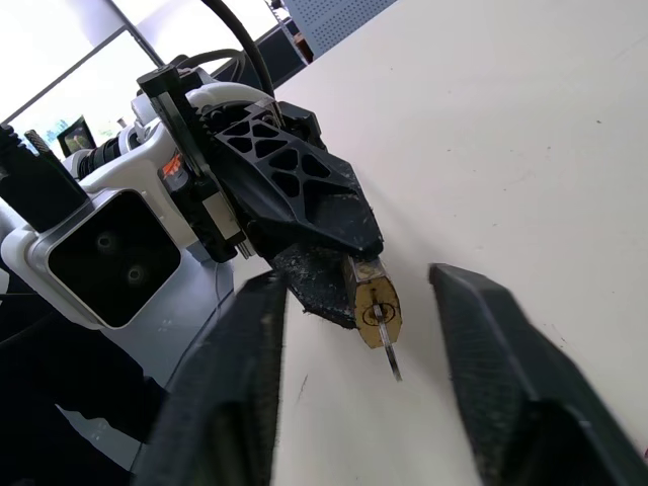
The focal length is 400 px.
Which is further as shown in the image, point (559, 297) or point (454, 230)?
point (454, 230)

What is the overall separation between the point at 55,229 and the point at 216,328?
92 millimetres

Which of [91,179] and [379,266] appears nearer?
[379,266]

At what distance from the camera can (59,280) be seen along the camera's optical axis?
0.431 ft

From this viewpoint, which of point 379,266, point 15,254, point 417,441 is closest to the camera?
point 379,266

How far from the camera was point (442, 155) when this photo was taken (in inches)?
11.49

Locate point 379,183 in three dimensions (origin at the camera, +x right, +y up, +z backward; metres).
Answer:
(0.047, 0.046, -0.312)

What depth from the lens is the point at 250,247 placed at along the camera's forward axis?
0.538 feet

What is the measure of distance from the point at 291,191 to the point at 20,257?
9.5 centimetres

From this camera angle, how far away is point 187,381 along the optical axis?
2.70 inches

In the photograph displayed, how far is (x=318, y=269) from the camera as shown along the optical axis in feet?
0.409

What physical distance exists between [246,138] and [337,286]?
54 mm

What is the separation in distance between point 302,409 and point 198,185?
5.34 inches

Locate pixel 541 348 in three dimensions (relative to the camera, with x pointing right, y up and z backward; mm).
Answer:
(37, -18, -66)

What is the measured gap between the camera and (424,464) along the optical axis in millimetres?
166

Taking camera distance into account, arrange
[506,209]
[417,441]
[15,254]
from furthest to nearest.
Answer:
[506,209]
[417,441]
[15,254]

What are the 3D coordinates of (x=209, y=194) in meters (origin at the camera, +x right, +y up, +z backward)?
(-0.040, 0.017, -0.144)

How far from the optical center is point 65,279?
0.435ft

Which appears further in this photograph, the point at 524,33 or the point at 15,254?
the point at 524,33

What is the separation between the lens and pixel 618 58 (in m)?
0.257

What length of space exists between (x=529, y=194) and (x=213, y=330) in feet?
0.681

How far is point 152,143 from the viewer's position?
6.37 inches

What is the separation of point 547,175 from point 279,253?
17.2 cm
